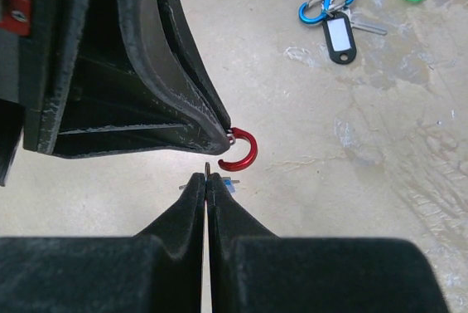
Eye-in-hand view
Q: Is the black tag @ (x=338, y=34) wider than 3.9 cm in width? (Y/N)
A: N
Q: which way should the black tag move sideways to be horizontally centered in the image? one word please.
A: left
